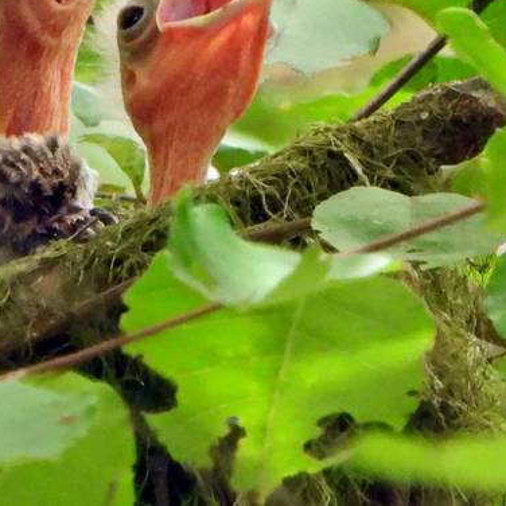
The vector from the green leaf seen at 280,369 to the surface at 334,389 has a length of 1.0 centimetres.
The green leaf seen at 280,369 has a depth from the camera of 39.8 centimetres.
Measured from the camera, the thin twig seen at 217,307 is 38.9 centimetres away.
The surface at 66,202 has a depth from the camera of 57.3 centimetres.
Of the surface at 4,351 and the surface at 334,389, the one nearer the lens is the surface at 334,389.
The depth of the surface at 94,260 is 48.5 centimetres.
